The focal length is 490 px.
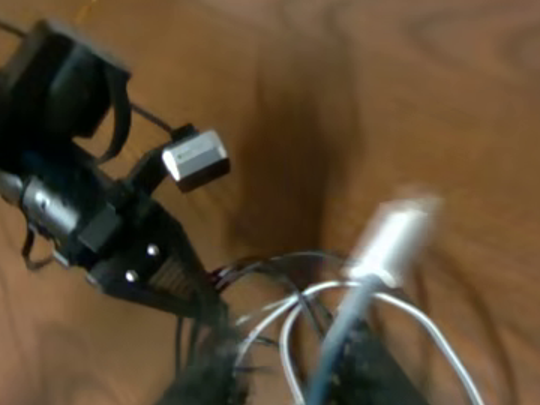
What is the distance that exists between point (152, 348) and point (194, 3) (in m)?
0.48

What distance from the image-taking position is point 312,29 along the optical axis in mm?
514

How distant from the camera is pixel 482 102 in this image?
363mm

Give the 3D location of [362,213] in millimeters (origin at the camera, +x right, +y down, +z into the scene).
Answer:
(73, 9, 385)

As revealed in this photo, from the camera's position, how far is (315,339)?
14.31 inches

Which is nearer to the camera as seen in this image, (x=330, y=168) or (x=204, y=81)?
(x=330, y=168)

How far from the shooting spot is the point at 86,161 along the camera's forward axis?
0.34m

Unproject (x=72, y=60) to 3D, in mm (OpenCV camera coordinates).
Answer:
(-129, -93, 317)

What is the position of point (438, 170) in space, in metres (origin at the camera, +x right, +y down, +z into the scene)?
(0.127, -0.024, 0.362)

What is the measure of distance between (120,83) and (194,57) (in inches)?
12.30

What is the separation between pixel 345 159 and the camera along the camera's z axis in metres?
0.42

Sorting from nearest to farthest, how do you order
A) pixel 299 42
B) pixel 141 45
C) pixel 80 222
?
pixel 80 222 → pixel 299 42 → pixel 141 45

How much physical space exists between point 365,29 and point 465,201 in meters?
0.22

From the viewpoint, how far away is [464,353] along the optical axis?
0.30 meters

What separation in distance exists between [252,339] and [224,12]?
0.43 meters

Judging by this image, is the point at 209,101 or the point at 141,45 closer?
the point at 209,101

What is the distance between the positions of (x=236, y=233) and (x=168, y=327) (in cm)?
10.7

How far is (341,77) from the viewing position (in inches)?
18.12

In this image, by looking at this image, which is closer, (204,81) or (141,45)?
(204,81)

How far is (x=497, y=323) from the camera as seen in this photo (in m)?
0.30

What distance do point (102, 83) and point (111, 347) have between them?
0.917 feet

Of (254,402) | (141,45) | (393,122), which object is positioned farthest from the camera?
(141,45)

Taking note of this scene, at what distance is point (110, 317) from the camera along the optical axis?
511mm
